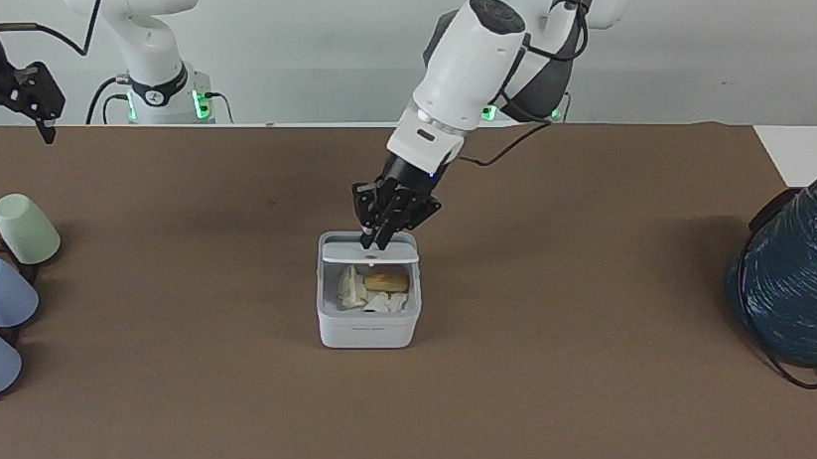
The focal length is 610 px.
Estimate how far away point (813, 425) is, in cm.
90.2
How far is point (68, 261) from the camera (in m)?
1.033
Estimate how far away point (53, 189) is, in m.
1.129
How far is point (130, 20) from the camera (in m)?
1.153
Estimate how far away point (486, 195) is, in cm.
114.5
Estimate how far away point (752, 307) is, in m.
0.958
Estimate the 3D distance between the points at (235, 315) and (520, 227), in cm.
52.7
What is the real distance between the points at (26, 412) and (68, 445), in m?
0.086
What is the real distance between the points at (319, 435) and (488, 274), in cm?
39.5
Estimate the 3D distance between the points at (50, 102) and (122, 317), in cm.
41.6
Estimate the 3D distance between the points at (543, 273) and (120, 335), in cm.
70.2
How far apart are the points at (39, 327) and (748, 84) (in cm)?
221.6
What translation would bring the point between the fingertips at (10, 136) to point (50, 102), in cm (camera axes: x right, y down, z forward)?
7.5, -2.7, -5.6
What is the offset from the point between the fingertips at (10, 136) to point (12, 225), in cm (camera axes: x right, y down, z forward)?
-12.6, 9.7, 22.9
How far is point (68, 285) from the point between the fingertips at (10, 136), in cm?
35.3
